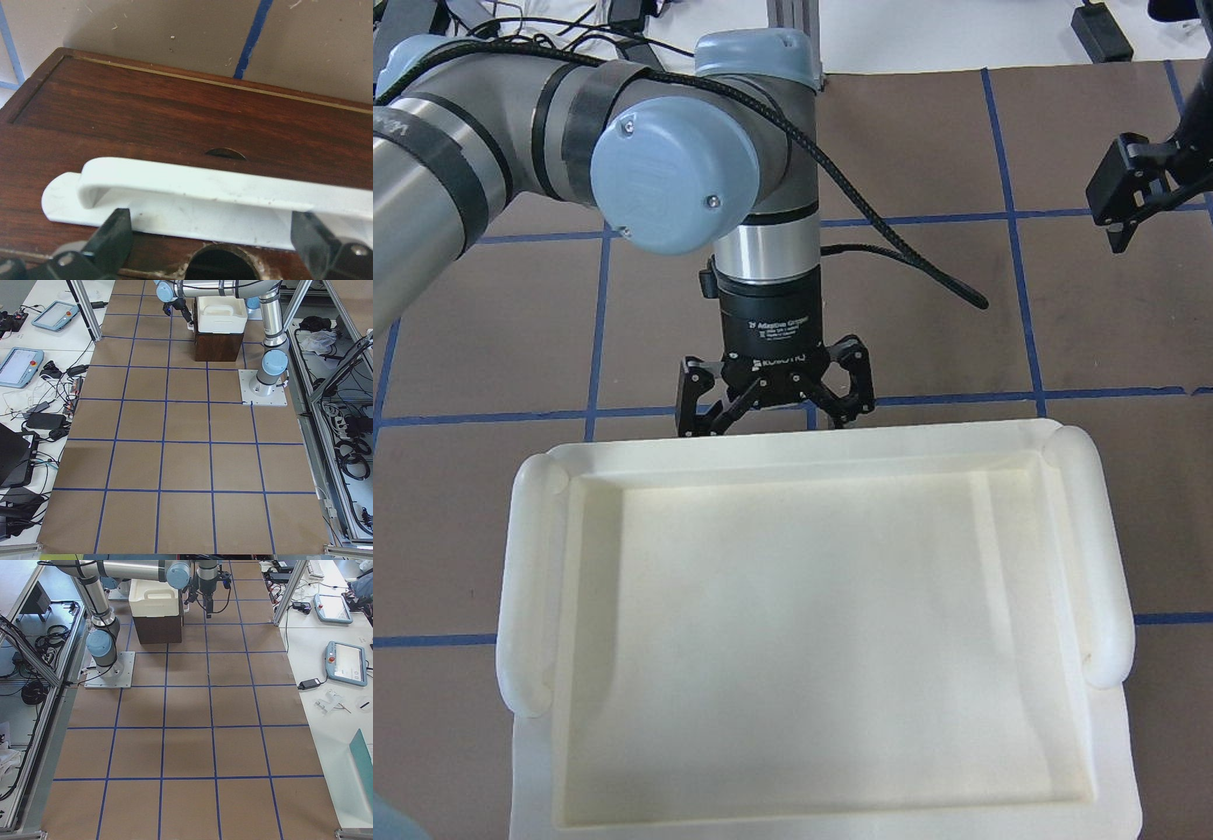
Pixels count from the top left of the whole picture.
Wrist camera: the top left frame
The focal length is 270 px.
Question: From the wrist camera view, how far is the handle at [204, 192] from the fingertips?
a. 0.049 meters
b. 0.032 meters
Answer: b. 0.032 meters

